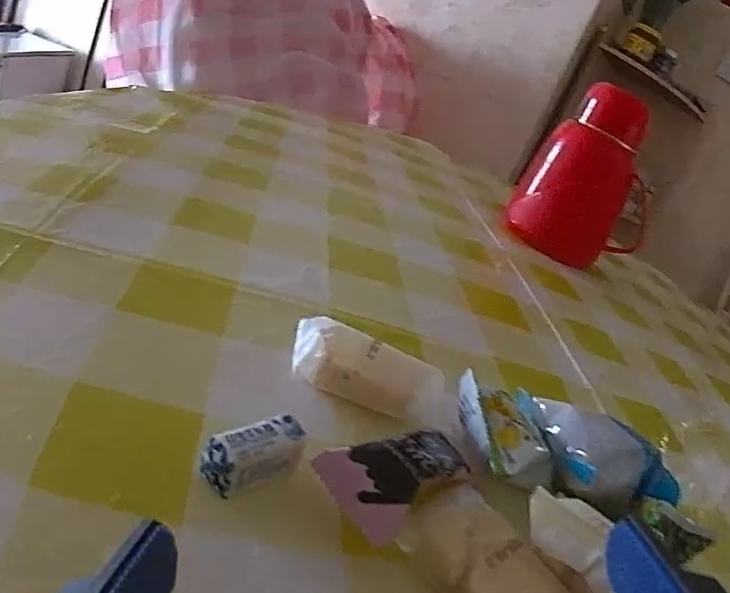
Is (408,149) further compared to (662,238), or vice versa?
(662,238)

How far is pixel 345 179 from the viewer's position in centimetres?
56.1

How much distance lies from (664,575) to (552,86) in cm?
123.6

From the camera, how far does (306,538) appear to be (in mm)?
167

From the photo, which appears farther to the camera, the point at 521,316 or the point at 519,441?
the point at 521,316

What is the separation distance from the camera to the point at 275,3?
1.021 m

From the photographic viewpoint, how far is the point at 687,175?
1234 millimetres

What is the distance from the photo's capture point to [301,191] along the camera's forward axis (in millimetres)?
473

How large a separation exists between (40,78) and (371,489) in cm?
303.6

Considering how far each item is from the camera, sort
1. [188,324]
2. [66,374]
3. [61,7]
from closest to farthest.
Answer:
[66,374] → [188,324] → [61,7]

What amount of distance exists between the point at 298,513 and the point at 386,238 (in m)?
0.305

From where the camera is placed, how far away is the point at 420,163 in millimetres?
787

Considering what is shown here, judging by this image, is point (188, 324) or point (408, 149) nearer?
point (188, 324)

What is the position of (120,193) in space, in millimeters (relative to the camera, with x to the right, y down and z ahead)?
(-174, -79, 343)

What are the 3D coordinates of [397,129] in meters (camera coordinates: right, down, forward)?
(0.080, -0.434, 1.308)

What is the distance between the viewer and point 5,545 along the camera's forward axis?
117mm

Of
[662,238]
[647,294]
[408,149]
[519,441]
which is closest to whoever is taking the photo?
[519,441]

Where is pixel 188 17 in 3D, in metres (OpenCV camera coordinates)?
(-0.361, -0.584, 0.925)

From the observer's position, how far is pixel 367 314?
322mm

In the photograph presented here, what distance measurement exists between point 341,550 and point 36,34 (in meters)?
3.788

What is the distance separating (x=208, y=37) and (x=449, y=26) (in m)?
0.611

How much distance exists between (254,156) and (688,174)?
1243 mm

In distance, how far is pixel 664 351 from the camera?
1.656 ft
